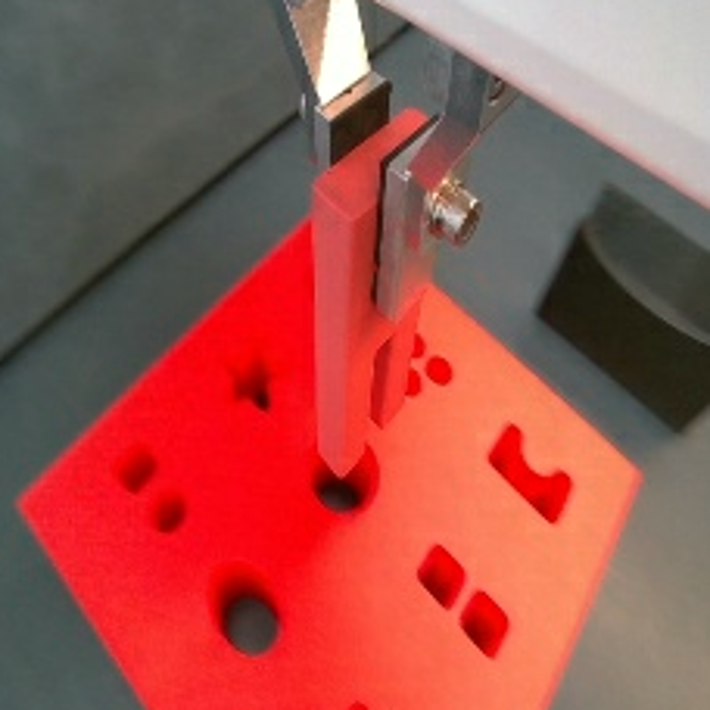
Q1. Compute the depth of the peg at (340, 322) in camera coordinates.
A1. 140mm

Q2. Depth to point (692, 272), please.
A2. 374mm

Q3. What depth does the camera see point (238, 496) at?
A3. 241mm

